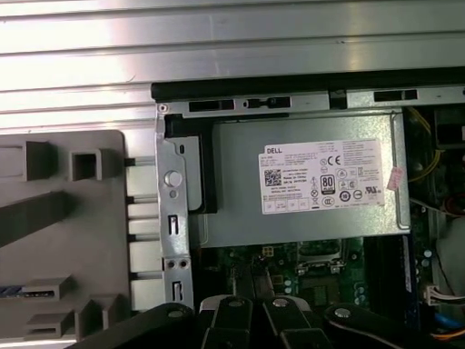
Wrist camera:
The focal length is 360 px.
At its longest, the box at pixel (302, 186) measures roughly 10.9 cm.
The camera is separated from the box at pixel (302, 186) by 22.3 cm.
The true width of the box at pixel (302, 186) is 7.8 cm.
